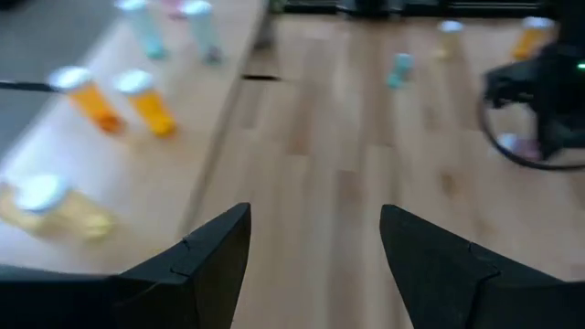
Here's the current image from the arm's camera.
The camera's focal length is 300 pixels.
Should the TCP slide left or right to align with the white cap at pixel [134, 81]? Left
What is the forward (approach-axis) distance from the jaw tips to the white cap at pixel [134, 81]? Approx. 15 cm
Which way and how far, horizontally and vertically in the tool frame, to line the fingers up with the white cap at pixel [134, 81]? 14 cm to the left, then 4 cm up
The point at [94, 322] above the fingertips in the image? No
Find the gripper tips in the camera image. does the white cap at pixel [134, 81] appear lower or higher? Higher
